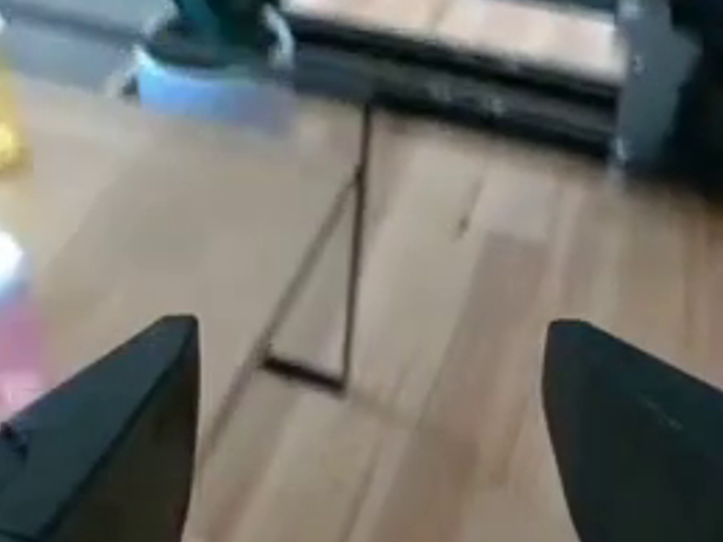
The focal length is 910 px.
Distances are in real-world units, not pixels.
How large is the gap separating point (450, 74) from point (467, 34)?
66 mm

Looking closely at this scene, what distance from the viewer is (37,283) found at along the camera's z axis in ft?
1.00

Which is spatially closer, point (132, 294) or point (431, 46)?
point (132, 294)

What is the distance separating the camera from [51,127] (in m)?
0.36

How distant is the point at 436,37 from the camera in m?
0.68

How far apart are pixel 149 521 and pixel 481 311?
0.43 metres

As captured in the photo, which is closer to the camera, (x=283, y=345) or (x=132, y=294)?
(x=132, y=294)

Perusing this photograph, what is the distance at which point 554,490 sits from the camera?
43.2 centimetres

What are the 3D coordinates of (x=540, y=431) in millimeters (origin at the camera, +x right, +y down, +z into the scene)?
(86, 77, 454)

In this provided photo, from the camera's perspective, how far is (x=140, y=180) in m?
0.34

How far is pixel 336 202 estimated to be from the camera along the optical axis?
1.126ft

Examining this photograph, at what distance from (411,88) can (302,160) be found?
11.54 inches

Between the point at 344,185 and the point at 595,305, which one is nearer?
the point at 344,185

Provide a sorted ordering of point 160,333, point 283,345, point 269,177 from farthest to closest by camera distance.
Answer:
point 283,345, point 269,177, point 160,333

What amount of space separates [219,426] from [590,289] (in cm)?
30.2

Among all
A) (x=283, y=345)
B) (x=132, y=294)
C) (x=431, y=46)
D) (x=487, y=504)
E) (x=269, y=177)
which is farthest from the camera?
(x=431, y=46)

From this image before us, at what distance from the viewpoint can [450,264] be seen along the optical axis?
0.53 metres

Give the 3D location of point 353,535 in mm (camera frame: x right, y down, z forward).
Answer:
(-5, 116, 410)

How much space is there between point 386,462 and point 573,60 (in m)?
0.37

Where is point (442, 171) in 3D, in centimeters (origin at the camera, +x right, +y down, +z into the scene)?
(5.2, -6.5, 58.9)

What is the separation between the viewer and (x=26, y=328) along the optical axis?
0.802 feet

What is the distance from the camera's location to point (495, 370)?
1.571ft

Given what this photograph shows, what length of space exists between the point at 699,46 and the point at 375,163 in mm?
210
